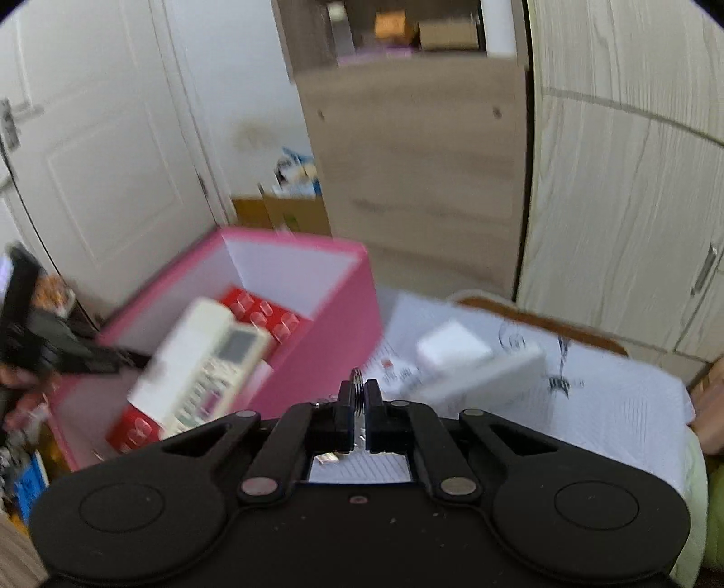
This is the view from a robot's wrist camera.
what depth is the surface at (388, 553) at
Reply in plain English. Close to 4.2 centimeters.
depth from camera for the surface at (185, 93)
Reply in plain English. 110.8 centimeters, roughly.
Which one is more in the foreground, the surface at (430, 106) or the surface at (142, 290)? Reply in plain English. The surface at (430, 106) sits closer.
